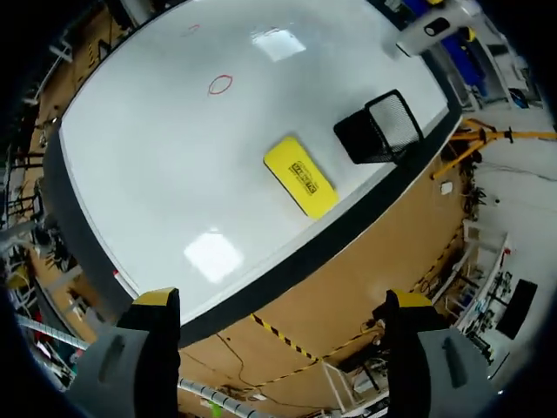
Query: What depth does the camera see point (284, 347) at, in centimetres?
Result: 128.4 cm
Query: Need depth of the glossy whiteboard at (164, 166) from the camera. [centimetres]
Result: 22.2 cm
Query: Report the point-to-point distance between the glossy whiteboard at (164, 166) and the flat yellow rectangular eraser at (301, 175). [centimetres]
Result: 19.8 cm
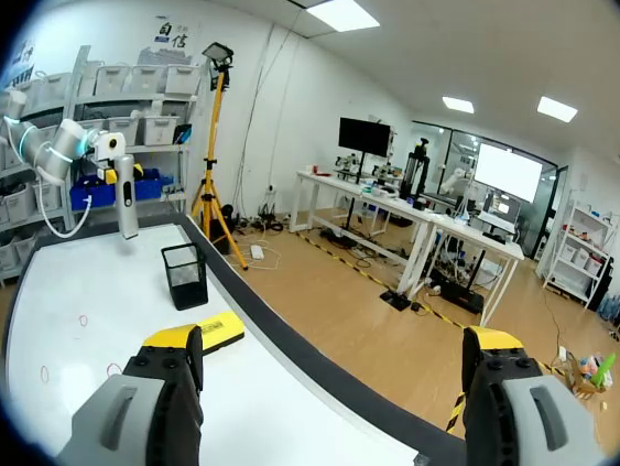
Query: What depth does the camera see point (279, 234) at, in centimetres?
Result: 271.9 cm
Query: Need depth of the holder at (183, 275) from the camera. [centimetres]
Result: 35.4 cm
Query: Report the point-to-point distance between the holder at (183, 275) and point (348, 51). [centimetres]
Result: 382.9 cm
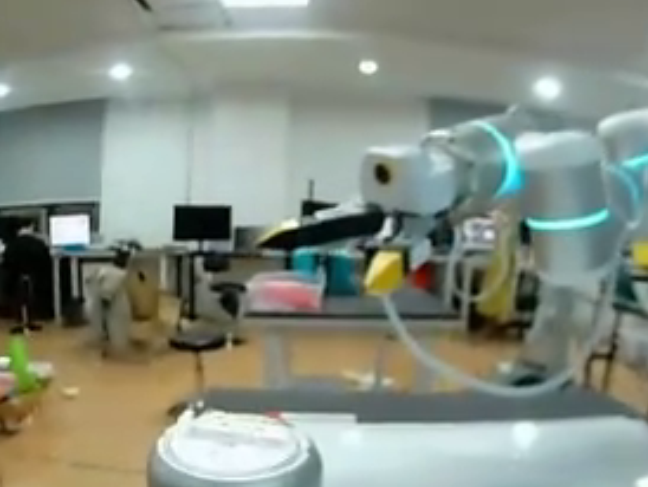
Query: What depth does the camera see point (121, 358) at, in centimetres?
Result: 349.1 cm
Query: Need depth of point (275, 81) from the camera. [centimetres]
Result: 482.3 cm
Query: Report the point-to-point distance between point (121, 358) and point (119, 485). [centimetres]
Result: 193.6 cm
